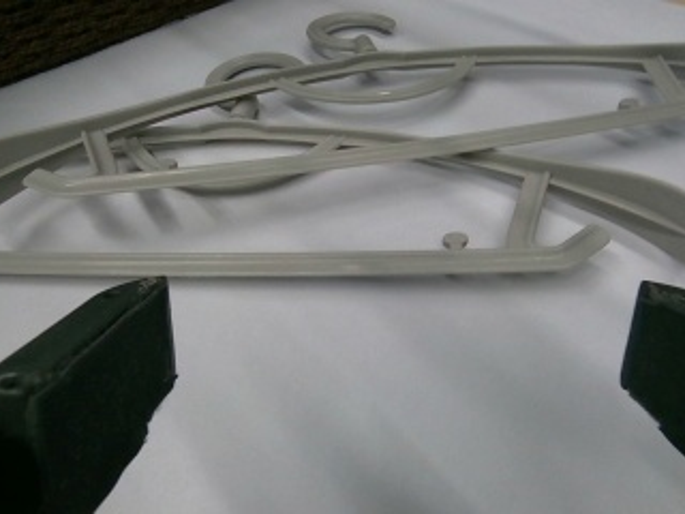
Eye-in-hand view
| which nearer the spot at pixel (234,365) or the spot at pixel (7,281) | the spot at pixel (234,365) |
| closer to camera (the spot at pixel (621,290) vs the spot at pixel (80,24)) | the spot at pixel (621,290) |
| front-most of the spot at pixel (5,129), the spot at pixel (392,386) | the spot at pixel (392,386) |
